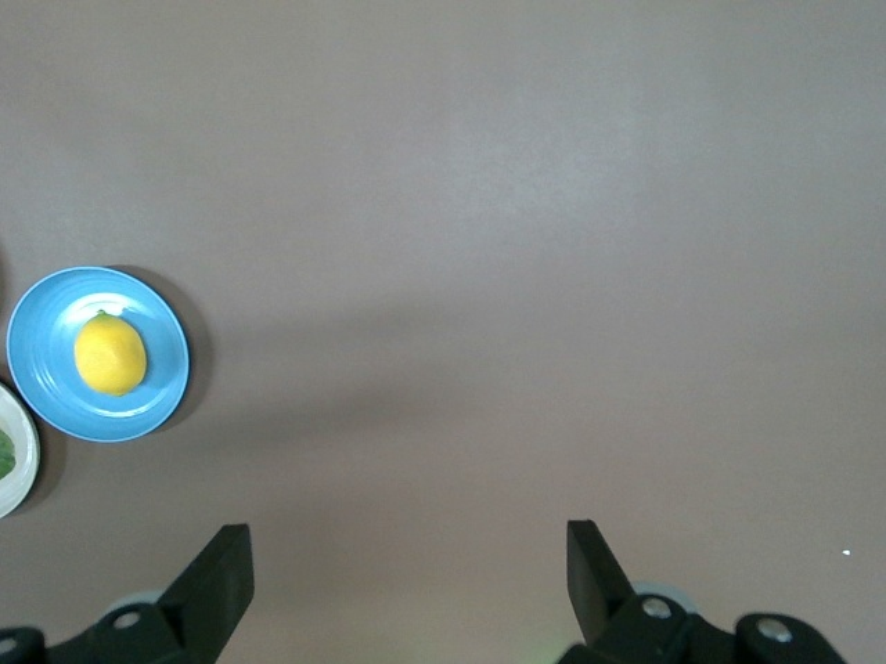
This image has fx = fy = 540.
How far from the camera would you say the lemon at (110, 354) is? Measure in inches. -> 21.2 inches
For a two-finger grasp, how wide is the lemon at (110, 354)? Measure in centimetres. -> 7.7 centimetres
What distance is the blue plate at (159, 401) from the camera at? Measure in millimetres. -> 597 millimetres
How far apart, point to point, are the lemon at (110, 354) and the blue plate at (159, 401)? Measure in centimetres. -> 8.2 centimetres
